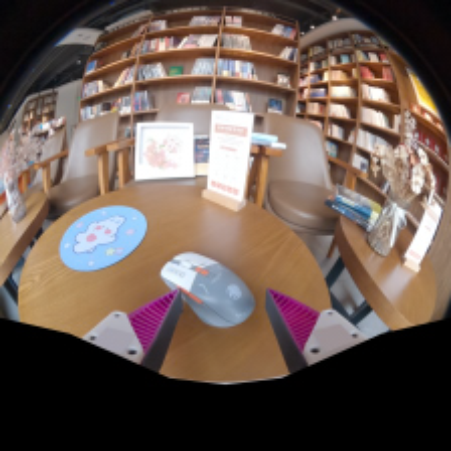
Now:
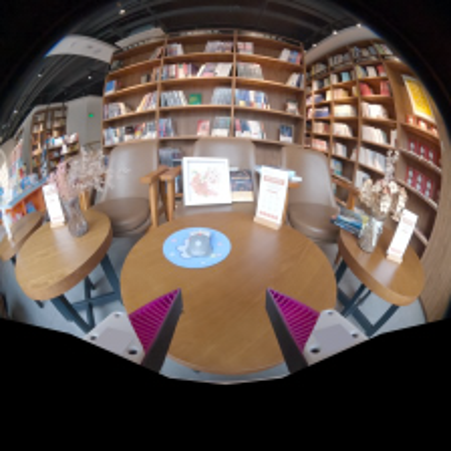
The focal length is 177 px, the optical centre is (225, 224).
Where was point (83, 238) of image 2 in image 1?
[20, 224]
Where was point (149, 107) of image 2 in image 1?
[127, 82]
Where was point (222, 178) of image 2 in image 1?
[184, 146]
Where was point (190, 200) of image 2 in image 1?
[142, 173]
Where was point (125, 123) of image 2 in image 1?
[103, 100]
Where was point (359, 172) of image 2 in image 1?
[357, 155]
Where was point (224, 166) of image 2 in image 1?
[188, 132]
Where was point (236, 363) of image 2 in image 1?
out of view
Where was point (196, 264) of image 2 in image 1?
[83, 264]
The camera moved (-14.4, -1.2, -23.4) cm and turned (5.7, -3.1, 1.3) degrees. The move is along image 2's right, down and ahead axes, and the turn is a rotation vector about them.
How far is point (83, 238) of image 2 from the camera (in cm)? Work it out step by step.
Same point in image 1: (20, 224)
Lens distortion: too large to triangulate
Estimated depth ≈ 48.7 cm
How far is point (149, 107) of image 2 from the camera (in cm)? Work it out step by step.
Same point in image 1: (127, 82)
Lens distortion: too large to triangulate
Estimated depth ≈ 159.6 cm
